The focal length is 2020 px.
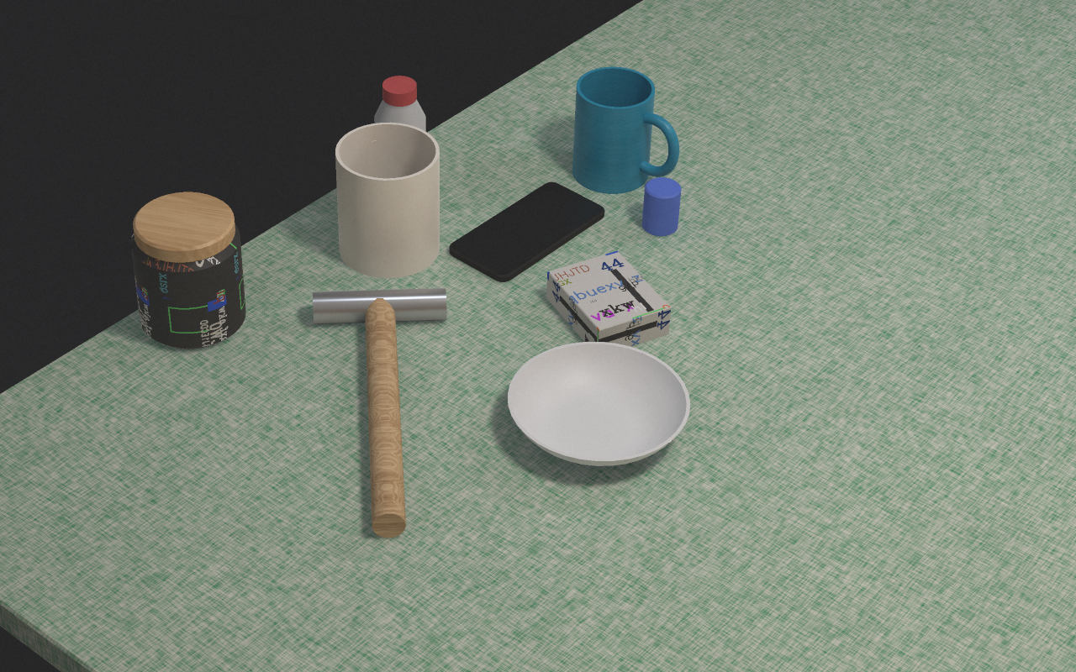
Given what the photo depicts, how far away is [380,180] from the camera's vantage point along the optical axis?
5.478 ft

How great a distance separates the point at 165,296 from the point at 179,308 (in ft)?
0.049

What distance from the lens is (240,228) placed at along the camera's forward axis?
9.730 feet

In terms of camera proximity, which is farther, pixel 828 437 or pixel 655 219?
pixel 655 219

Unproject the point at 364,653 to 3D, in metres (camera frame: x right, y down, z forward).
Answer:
(-0.120, 0.221, 1.401)

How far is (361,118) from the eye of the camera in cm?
320.3

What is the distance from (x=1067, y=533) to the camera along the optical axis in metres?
1.515

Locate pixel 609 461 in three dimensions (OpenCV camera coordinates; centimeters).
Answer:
(5.4, 9.4, 151.8)

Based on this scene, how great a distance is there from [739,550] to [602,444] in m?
0.147

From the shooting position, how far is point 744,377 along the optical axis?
1645 mm

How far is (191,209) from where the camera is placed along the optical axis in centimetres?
162.7

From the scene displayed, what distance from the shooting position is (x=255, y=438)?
1.570m

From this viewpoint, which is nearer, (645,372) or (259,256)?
(645,372)

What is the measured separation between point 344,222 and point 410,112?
0.122 metres

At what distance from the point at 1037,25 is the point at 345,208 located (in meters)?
0.818

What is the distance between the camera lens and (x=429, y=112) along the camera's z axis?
10.572ft

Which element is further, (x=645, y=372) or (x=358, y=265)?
(x=358, y=265)
